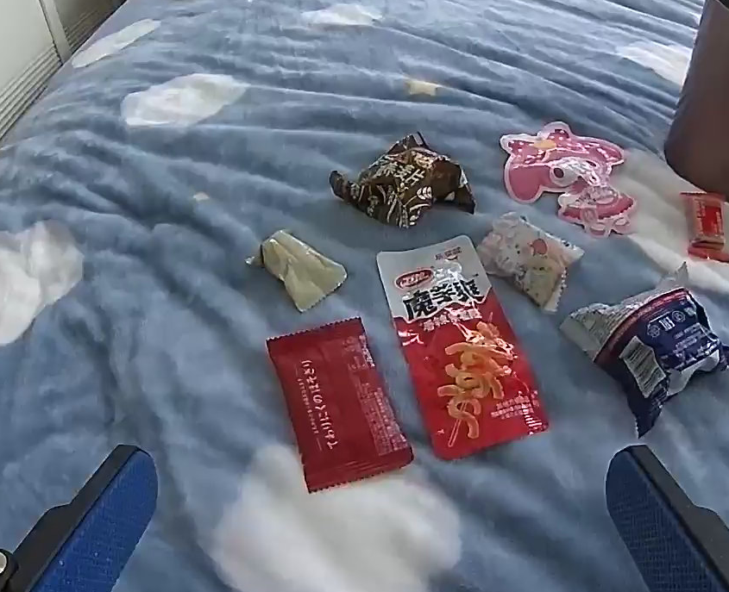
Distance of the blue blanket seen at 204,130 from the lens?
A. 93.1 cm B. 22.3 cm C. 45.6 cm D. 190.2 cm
C

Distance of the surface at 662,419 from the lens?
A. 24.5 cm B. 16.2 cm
A

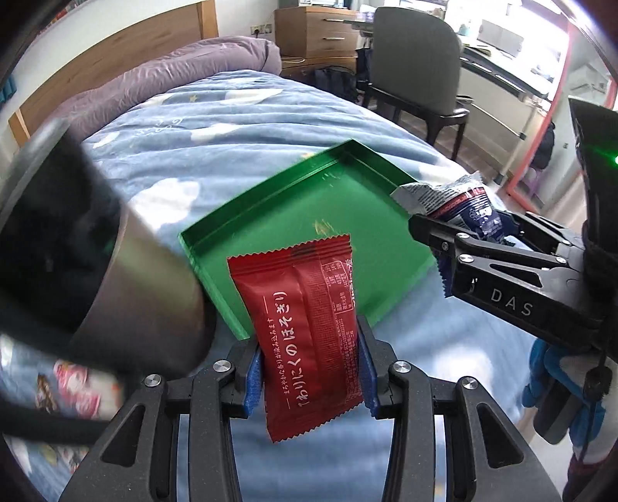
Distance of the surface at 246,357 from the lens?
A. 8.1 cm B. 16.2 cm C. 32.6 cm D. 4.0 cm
A

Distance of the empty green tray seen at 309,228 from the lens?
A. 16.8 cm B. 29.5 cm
B

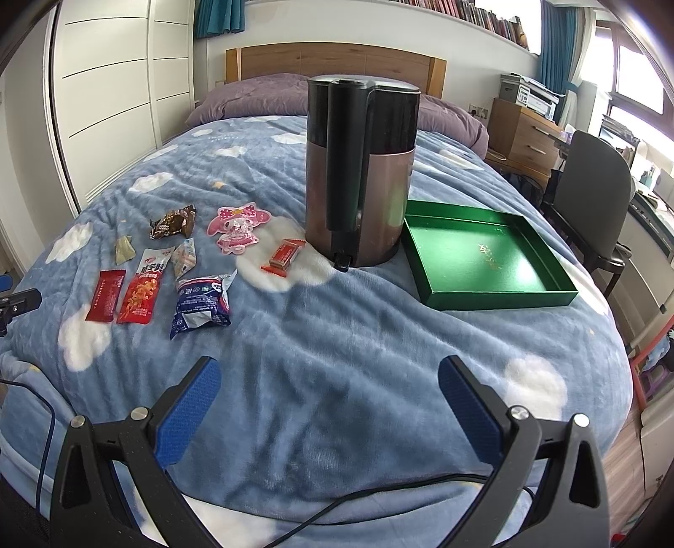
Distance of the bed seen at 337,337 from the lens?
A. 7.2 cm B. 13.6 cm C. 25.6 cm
C

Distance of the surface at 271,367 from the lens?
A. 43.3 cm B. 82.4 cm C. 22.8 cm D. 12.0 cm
C

